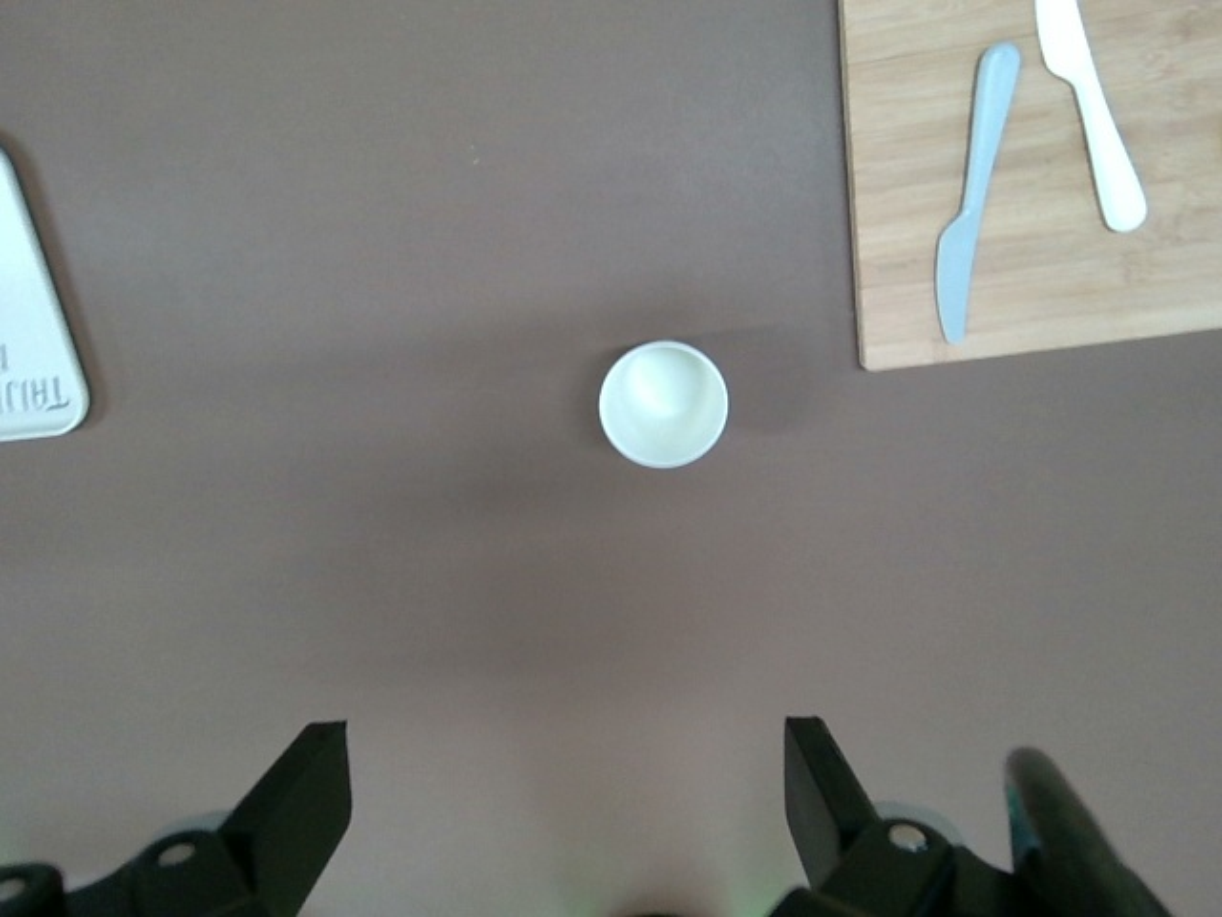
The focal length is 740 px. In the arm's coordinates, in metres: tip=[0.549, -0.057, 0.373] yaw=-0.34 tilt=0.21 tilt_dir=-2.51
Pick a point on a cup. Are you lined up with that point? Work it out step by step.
Cup: at (663, 400)
Where the gripper would land: (653, 410)
Offset right in the picture: about 0.006 m
Offset up in the picture: about 0.006 m
Picture right, in the arm's axes = (cos(yaw), sin(yaw)) = (cos(-0.34), sin(-0.34)) = (0.943, -0.333)
Picture up, in the arm's axes = (-sin(yaw), cos(yaw)) = (0.333, 0.943)
Move = offset right * picture right + offset up * picture up = 0.006 * (0.943, -0.333) + 0.006 * (0.333, 0.943) = (0.008, 0.004) m
New position = tip + move = (0.549, -0.057) + (0.008, 0.004) = (0.557, -0.053) m
Length of the move = sqrt(0.008^2 + 0.004^2) = 0.009 m
Lined up (within 0.02 m)? 0.009 < 0.02, so yes
